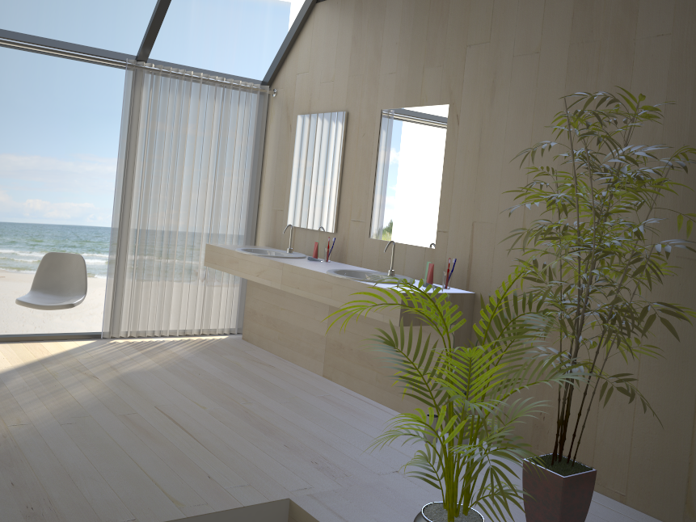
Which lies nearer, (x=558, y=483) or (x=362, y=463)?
(x=558, y=483)

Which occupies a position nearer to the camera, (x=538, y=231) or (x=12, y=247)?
(x=538, y=231)

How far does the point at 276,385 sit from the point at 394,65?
2216 mm

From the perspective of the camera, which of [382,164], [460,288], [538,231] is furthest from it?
[382,164]

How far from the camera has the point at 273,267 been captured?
476 centimetres

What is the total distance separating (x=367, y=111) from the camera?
15.9 feet

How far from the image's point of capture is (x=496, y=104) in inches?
153

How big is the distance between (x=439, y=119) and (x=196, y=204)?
7.32 feet

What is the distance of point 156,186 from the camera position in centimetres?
542

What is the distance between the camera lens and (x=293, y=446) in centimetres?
356

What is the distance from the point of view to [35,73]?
1413cm

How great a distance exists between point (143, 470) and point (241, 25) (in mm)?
13872

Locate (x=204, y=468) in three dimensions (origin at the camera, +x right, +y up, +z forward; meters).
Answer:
(-0.63, -0.90, 3.18)

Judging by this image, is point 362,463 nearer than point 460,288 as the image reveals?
Yes

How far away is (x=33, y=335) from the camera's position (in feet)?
17.0

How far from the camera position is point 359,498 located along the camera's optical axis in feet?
9.94

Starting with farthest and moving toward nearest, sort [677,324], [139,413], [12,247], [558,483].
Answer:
[12,247] → [139,413] → [677,324] → [558,483]

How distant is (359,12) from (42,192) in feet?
37.5

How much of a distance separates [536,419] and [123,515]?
2018 mm

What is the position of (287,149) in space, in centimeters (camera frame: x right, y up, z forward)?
(-49, 89, 571)

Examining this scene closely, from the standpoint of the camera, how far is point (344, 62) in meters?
5.09

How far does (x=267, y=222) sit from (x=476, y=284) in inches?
95.3

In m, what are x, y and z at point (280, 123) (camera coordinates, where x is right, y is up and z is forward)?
(-0.55, 1.13, 5.80)
